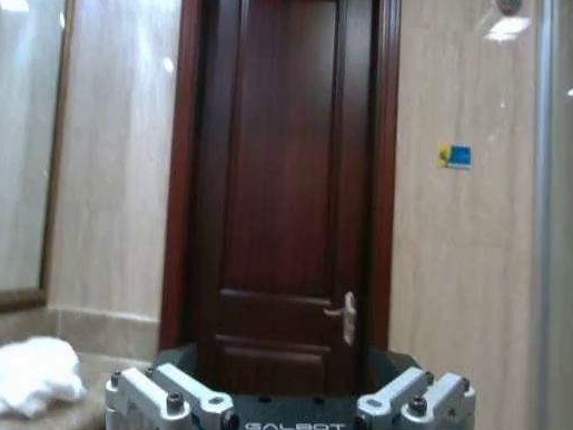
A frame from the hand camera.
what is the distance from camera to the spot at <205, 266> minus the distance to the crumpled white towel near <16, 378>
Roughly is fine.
59 cm

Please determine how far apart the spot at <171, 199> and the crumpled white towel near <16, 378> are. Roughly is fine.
61 cm

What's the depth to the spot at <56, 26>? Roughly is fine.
130 cm

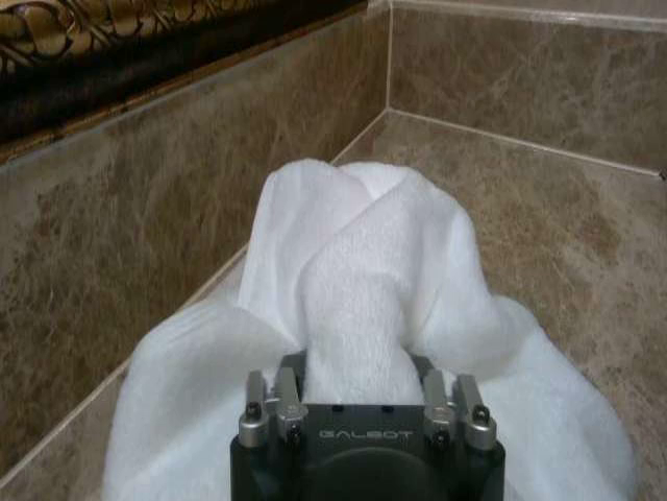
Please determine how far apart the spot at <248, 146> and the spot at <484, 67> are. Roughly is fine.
32 cm

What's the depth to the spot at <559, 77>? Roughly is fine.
40 cm

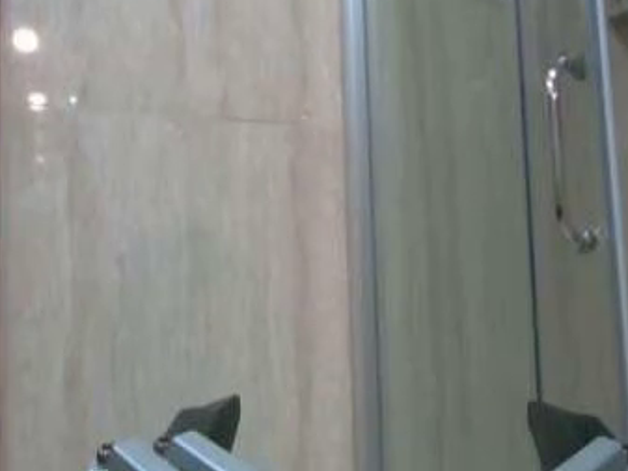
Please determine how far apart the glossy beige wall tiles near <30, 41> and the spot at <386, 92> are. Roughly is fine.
50 cm

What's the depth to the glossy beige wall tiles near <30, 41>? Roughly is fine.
81 cm

